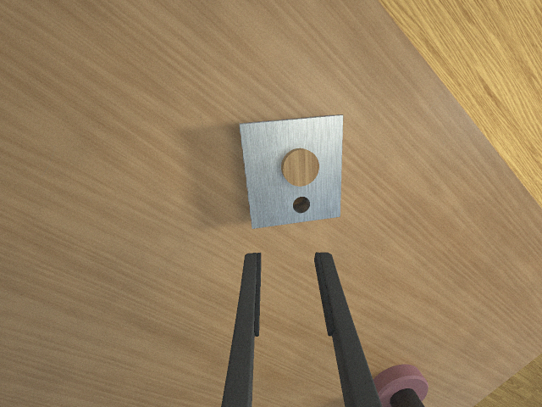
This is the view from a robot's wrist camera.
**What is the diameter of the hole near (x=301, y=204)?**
1.7 cm

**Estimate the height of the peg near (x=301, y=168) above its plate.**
0.9 cm

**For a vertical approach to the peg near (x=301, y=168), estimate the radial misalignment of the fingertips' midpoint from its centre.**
4.2 cm

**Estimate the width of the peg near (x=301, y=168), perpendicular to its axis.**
3.2 cm

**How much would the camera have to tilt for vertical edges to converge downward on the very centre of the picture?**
22 deg

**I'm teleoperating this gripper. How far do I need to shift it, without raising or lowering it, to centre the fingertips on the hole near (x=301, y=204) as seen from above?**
3.3 cm

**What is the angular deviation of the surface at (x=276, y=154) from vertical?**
90 deg

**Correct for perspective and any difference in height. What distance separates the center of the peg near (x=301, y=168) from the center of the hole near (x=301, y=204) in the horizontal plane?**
3.7 cm

